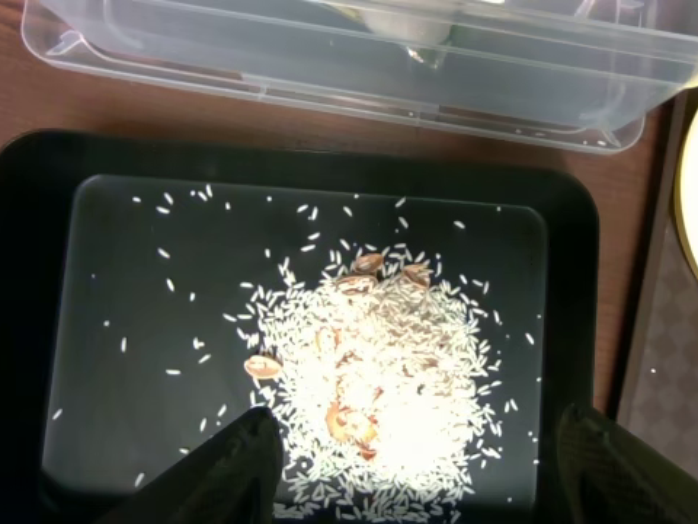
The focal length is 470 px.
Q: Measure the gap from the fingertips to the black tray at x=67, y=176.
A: Roughly 0.23 m.
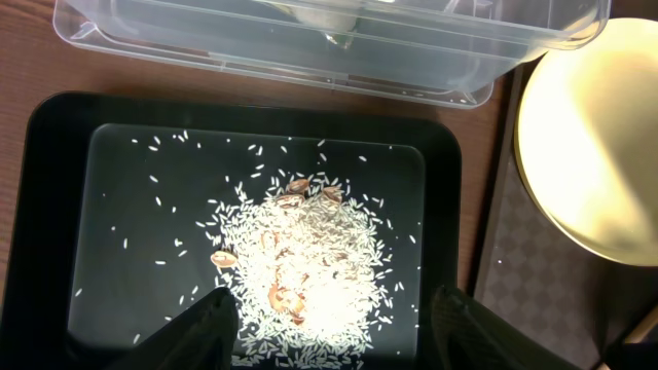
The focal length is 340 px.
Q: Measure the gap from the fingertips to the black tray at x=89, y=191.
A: Roughly 0.22 m.
